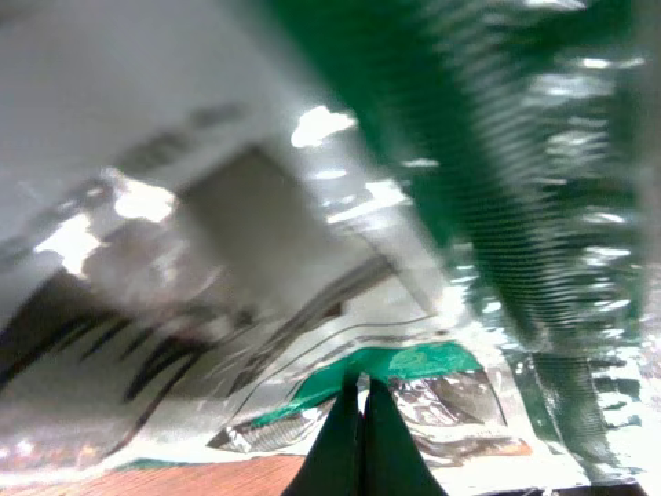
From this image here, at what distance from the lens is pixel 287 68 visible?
0.062 meters

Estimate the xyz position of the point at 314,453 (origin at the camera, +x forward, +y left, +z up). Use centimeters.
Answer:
(6.7, 0.2, -3.1)

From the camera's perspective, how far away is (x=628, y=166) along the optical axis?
3.05 inches

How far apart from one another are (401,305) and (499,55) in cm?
5.6

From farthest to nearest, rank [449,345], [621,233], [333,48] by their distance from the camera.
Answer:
[449,345] > [621,233] > [333,48]

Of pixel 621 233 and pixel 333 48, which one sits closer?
pixel 333 48

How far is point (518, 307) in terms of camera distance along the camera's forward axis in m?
0.104

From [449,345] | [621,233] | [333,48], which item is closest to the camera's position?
[333,48]

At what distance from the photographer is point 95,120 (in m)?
0.065

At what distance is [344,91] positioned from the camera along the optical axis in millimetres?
65

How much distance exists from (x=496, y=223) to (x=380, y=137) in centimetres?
3.2

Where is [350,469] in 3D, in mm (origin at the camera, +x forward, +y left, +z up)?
(64, -3, -32)

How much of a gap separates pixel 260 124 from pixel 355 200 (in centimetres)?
2.1

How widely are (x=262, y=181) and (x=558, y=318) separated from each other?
0.081 metres

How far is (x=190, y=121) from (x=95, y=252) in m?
0.032

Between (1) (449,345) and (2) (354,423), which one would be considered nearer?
(2) (354,423)

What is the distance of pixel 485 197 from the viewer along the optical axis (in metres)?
0.081

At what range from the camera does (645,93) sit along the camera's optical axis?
0.221 feet

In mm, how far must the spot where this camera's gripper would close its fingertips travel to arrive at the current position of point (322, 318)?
21

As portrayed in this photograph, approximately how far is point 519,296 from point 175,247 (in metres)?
0.075

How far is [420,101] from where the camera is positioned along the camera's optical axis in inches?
2.63

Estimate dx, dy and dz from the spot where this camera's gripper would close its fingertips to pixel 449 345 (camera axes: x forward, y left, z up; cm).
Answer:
(1.5, -2.3, 1.0)

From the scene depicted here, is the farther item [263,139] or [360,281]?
[360,281]

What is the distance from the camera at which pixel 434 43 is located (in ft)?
0.199

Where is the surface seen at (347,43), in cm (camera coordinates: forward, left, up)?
(6.0, -0.2, 2.7)

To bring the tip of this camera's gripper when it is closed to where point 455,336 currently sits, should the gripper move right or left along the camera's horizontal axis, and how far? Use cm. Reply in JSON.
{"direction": "right", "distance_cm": 2.4}
